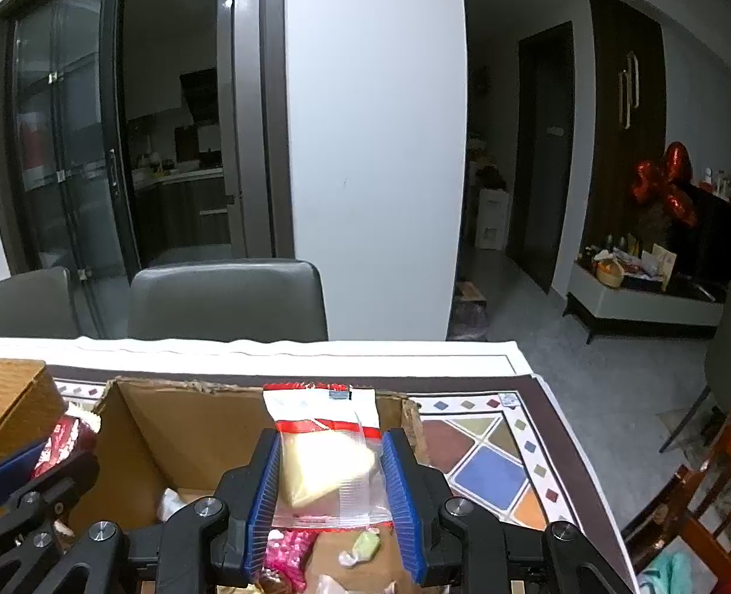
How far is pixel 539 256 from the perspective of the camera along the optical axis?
273.7cm

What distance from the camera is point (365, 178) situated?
118.6 cm

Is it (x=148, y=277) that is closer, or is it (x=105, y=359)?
(x=105, y=359)

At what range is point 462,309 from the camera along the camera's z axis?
1743 millimetres

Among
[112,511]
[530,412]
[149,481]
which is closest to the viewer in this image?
[112,511]

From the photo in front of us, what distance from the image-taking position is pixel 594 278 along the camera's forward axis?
185.6 centimetres

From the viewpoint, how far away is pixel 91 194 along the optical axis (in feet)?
4.06

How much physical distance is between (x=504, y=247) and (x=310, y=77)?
9.128ft

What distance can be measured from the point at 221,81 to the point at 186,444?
57.31 inches

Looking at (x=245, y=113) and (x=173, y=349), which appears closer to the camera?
(x=173, y=349)

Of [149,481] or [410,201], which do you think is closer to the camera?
[149,481]

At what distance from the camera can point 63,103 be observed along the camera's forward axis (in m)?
1.02

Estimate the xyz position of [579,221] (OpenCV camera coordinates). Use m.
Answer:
(1.418, -0.531, 2.084)

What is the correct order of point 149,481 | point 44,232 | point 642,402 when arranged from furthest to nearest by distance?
point 642,402
point 44,232
point 149,481

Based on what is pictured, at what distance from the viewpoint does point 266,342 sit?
585 millimetres

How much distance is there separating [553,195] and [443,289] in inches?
69.58

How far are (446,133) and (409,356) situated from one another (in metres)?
0.89

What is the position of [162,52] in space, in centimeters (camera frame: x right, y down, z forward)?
(-182.0, -242.2, 249.9)

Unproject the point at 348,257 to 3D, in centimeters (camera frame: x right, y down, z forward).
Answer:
(-5.9, -14.4, 130.6)

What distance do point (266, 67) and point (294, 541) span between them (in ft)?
4.11

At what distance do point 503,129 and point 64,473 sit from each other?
3.75 m

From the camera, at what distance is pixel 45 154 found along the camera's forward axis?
110.4 centimetres

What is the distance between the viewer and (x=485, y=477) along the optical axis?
33.8 cm
